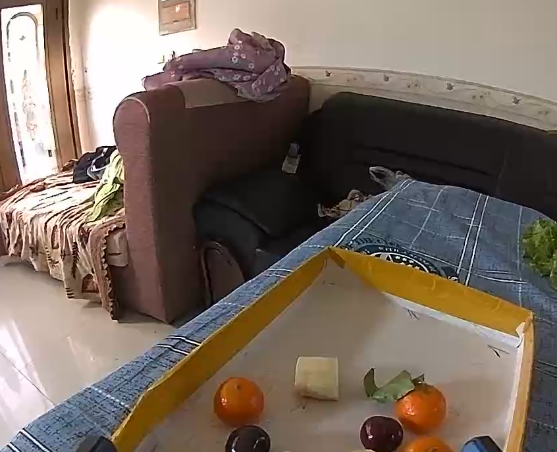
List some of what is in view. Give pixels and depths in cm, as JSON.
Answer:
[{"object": "shallow yellow-rimmed tray", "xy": [521, 404], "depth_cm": 23.5}]

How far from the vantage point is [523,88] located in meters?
1.465

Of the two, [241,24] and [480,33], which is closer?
[480,33]

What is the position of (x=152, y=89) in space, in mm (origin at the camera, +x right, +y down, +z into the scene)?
(-419, -479, 1282)

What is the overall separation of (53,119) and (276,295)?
126.65 inches

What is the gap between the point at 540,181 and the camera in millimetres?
1311

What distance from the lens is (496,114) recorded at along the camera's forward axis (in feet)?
5.078

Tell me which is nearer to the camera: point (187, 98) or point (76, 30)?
point (187, 98)

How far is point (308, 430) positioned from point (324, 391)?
3.2cm

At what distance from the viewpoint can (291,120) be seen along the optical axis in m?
1.804

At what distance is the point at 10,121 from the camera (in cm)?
248.6

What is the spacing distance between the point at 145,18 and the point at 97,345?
2.126 metres

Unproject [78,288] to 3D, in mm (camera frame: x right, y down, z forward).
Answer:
(-964, 258, 1764)

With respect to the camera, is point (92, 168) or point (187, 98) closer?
point (187, 98)

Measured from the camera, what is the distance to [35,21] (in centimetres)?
246.3

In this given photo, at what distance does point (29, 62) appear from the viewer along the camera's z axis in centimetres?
254.3

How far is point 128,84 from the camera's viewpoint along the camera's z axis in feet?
8.808

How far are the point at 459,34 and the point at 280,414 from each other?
1810mm
